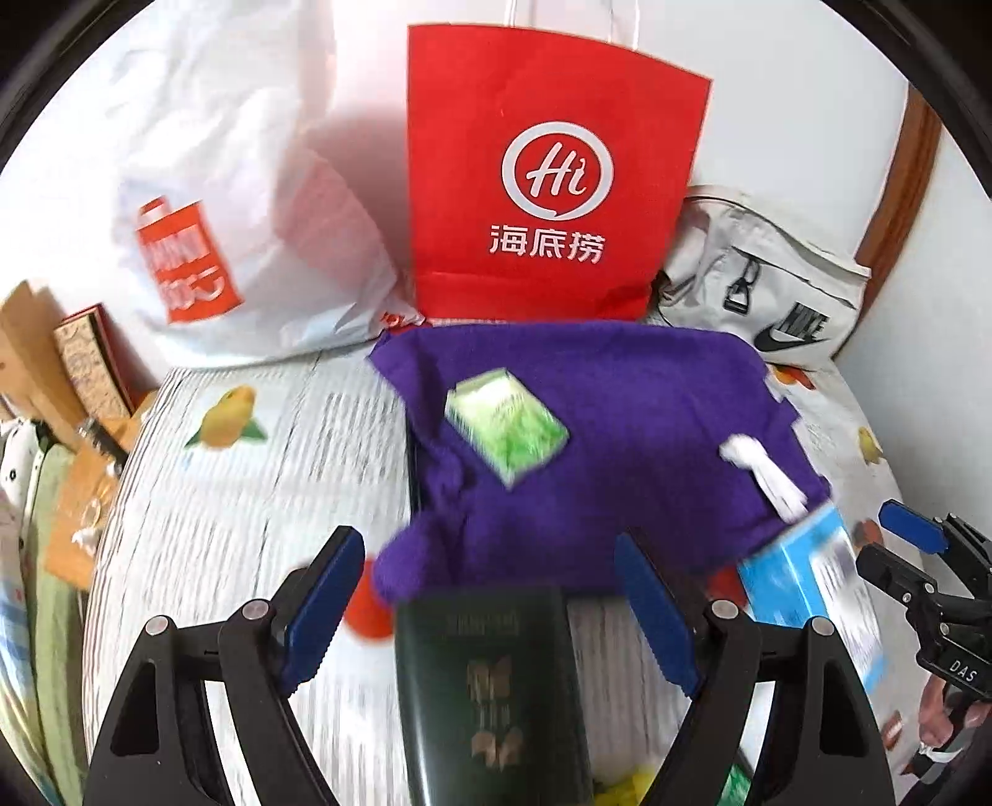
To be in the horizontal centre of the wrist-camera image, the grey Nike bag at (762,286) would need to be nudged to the left.
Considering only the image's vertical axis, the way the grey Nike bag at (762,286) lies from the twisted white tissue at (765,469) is up.
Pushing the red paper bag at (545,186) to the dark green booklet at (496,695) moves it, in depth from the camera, closer
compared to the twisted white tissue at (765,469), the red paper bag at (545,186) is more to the left in this shot.
